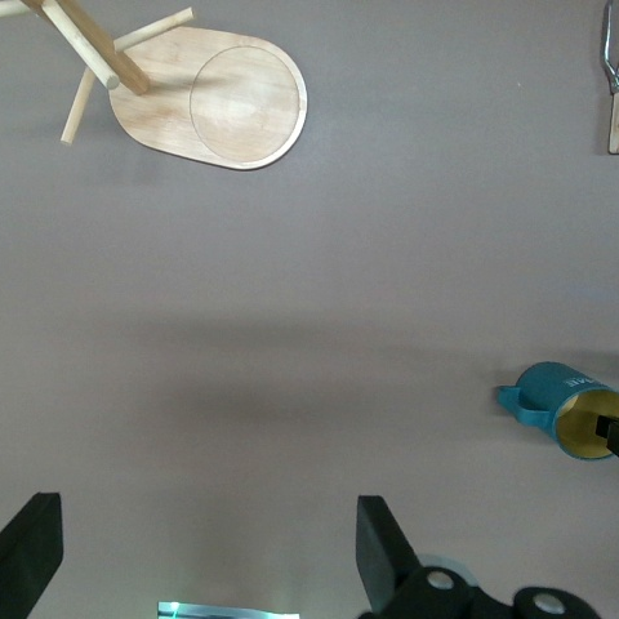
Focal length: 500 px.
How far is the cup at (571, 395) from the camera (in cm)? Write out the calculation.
True size ≈ 7.6 cm
Edge pixels: (547, 434), (585, 375)
Size in the image = √((585 - 547)² + (434 - 375)²) = 70 px
Depth = focal length × true size / size in the image = 500 × 7.6 / 70 = 54.3 cm
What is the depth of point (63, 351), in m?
0.622
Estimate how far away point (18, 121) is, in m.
0.568
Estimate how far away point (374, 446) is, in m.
0.618
